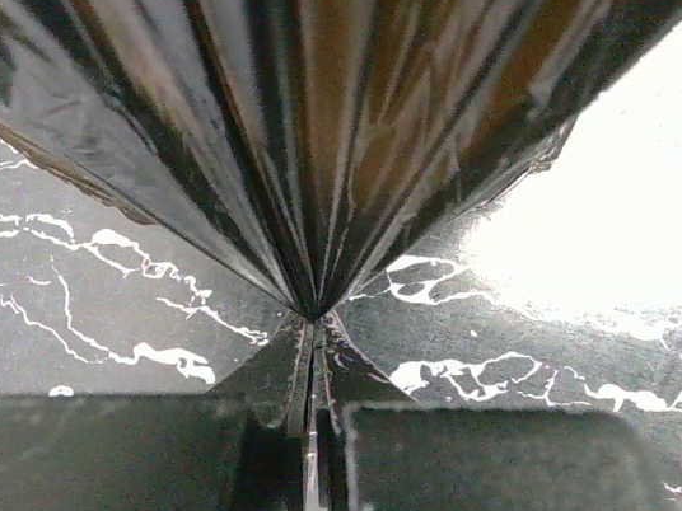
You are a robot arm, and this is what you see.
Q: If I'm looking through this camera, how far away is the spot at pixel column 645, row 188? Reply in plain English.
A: The depth is 244mm.
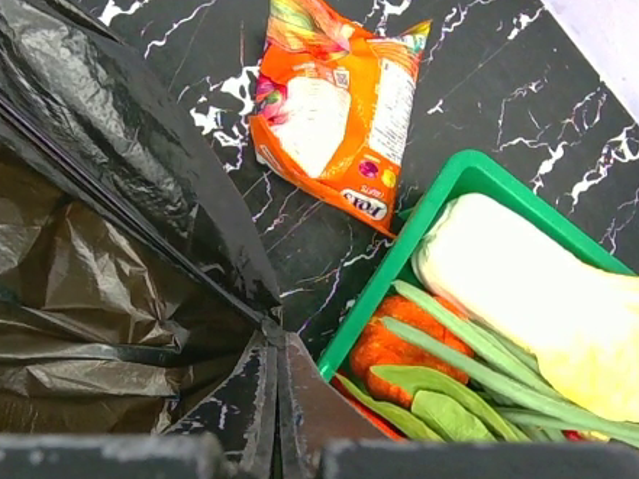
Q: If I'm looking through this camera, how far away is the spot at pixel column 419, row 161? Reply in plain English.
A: The depth is 436mm.
